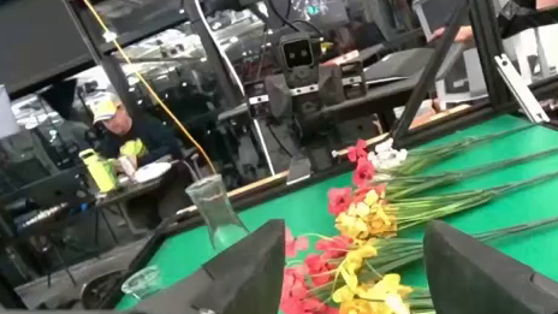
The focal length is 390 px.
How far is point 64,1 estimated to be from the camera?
334.8 cm

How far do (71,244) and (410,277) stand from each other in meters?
3.74

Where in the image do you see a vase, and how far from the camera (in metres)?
(217, 212), 0.490 metres

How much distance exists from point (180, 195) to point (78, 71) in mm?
1695

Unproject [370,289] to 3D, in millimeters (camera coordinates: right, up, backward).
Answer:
(77, -111, -318)

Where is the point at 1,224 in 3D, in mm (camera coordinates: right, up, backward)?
(-1507, -371, -2289)

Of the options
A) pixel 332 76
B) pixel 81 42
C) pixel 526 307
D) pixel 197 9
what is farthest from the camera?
pixel 81 42

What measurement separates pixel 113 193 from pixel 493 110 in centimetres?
206.3

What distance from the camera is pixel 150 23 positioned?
137.33 inches

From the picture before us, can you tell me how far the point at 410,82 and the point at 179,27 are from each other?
9.530 ft

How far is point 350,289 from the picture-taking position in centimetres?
31.9

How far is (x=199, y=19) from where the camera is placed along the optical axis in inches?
53.84

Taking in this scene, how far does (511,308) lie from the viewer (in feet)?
0.20

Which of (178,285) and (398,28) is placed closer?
(178,285)

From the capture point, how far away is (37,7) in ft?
11.00

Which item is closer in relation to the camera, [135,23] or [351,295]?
[351,295]

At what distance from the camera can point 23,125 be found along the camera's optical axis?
11.359 ft

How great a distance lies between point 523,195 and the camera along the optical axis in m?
0.43
